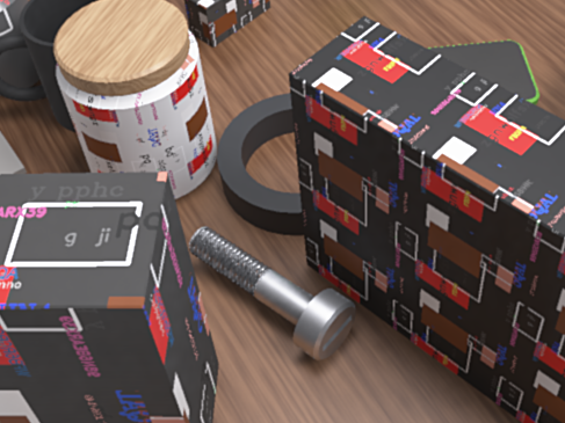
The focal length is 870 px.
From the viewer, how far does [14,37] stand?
0.589m

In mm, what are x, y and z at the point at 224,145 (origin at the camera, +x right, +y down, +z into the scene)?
(-39, -44, 580)

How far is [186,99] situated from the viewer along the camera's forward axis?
526 millimetres

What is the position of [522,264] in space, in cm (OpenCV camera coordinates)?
(10.4, 2.3, 37.7)

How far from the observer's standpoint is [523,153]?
37.3cm

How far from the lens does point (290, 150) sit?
0.605m

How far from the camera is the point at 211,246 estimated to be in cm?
52.4

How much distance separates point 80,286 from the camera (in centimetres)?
33.8

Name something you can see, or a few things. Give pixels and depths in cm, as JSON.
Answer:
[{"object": "bolt", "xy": [302, 310], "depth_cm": 49.1}, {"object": "box", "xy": [80, 322], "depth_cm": 34.1}]

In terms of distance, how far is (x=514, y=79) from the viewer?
2.035ft

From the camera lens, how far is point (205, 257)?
52.6 cm
